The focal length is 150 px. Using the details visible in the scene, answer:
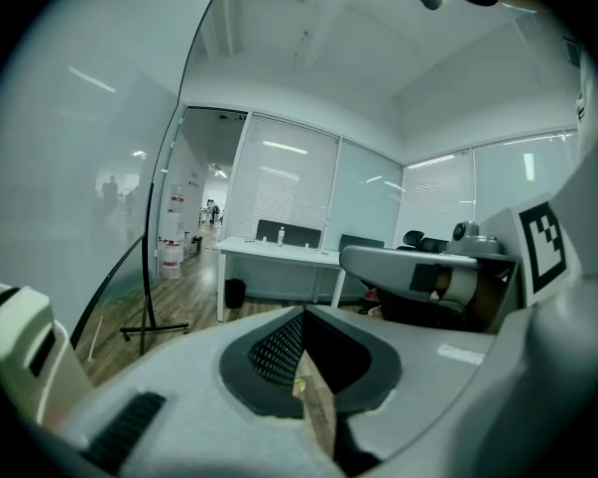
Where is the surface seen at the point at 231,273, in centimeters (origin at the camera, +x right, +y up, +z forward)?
(-84.7, -43.4, 177.2)

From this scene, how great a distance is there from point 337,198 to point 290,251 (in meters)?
1.014

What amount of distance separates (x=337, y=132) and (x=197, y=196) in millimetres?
2934

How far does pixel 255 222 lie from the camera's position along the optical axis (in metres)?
1.764

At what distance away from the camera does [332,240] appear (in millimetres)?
2026

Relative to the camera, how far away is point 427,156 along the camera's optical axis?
1705 millimetres

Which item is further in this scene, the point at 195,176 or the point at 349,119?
the point at 195,176

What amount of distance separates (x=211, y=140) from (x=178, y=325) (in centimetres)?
313.4

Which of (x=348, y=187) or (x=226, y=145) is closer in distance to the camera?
(x=348, y=187)

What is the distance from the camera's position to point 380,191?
211.9 cm

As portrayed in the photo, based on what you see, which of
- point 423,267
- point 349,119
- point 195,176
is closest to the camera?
point 423,267

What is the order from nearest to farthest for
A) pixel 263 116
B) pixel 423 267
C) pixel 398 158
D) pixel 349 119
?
pixel 423 267 < pixel 263 116 < pixel 349 119 < pixel 398 158

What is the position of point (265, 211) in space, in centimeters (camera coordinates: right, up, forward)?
(-41.0, 33.2, 177.6)

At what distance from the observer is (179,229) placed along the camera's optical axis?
6.719 ft

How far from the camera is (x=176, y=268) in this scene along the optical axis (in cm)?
174.5

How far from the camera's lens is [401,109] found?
6.716 ft

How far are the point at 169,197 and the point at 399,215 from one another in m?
3.687

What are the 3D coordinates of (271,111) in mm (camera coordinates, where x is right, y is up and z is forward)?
(-365, 1661, 1574)

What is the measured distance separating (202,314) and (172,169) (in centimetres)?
198.4

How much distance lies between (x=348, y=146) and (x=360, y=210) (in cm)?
96.9

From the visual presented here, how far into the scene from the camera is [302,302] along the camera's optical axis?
6.513ft

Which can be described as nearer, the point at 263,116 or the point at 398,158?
the point at 263,116

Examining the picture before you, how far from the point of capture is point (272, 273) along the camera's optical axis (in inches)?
74.39
